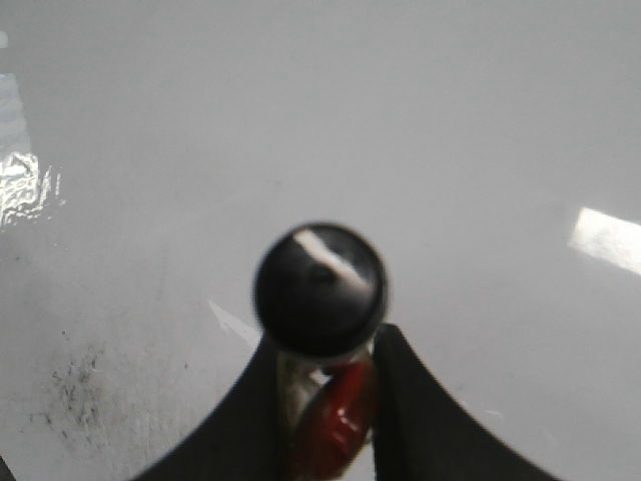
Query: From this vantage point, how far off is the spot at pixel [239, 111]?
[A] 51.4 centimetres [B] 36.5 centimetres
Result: B
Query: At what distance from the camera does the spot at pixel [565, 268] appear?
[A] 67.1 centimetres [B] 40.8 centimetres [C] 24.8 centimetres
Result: C
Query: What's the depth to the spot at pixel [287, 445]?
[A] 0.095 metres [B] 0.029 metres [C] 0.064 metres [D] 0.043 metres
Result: A
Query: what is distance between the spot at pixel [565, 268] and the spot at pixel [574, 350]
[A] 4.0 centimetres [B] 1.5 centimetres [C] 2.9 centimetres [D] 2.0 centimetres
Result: A
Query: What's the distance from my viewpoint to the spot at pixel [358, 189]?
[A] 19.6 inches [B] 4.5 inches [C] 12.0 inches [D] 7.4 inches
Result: C
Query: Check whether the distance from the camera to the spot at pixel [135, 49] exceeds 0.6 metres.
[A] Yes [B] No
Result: B
